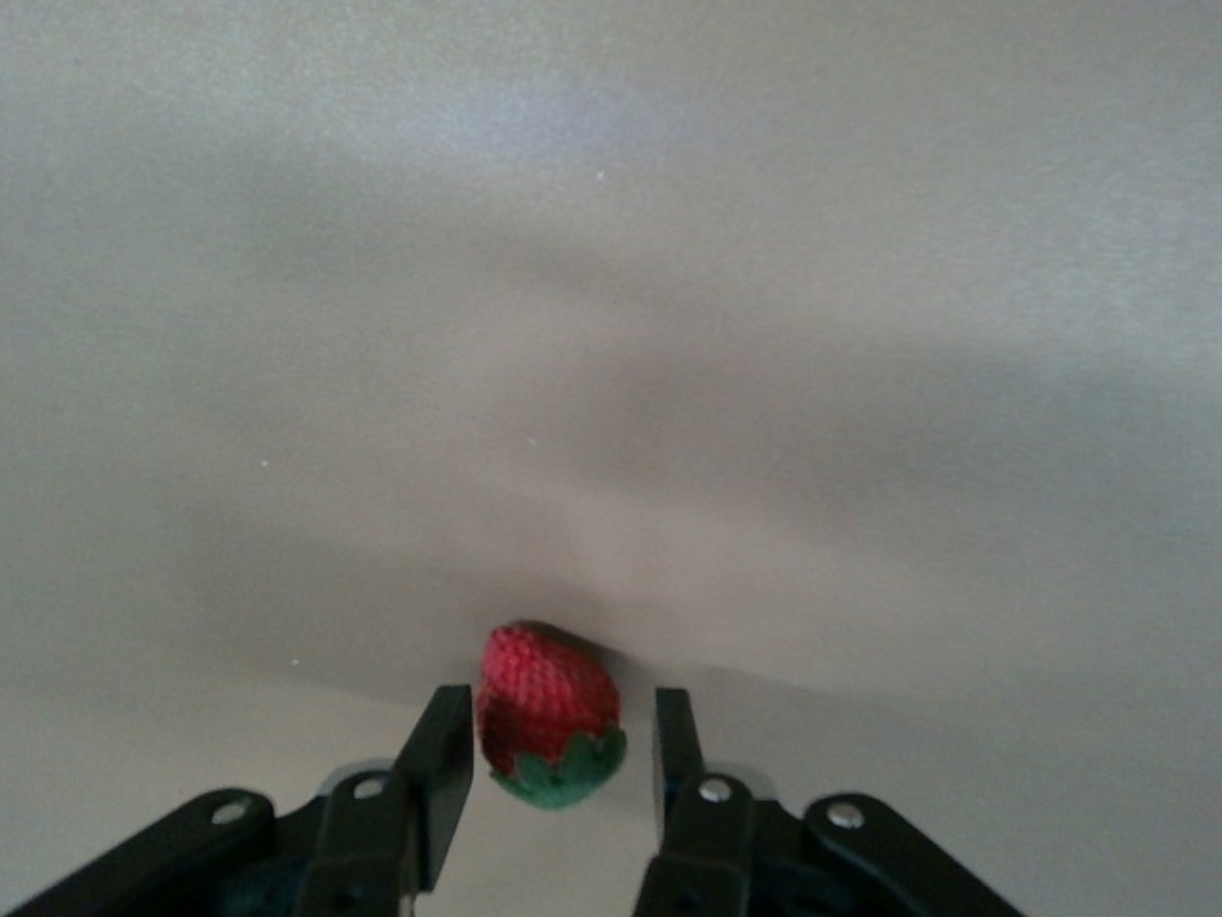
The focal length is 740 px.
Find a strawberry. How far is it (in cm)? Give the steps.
Pixel: (554, 744)
Endpoints: (537, 631), (561, 807)
Apparent span = √((561 - 537)² + (807 - 631)²) = 178 px
Real span ≈ 3.7 cm
Distance = focal length · real span / apparent span = 740 · 3.7 / 178 = 15.4 cm
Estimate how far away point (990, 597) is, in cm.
16.1
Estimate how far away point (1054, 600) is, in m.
0.160
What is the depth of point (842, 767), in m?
0.176
